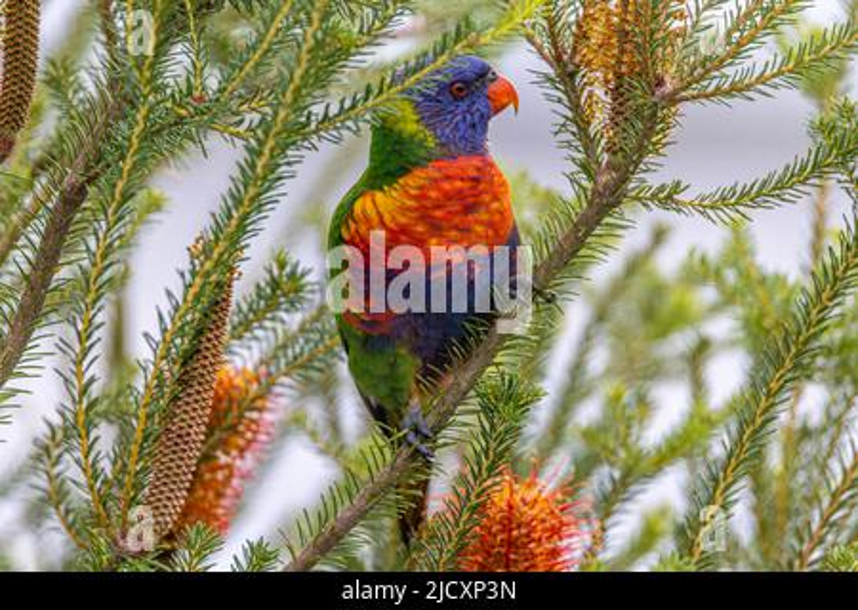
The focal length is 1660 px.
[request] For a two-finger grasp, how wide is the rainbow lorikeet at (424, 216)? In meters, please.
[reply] about 0.092 m
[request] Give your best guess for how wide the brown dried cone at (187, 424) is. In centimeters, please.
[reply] about 1.8 cm
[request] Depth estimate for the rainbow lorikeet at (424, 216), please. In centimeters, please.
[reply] about 80.9 cm
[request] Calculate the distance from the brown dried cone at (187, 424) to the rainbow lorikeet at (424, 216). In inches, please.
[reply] about 6.8 in
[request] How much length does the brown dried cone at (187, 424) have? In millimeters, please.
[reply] about 117 mm
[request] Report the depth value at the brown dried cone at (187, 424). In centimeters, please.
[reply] about 70.6 cm
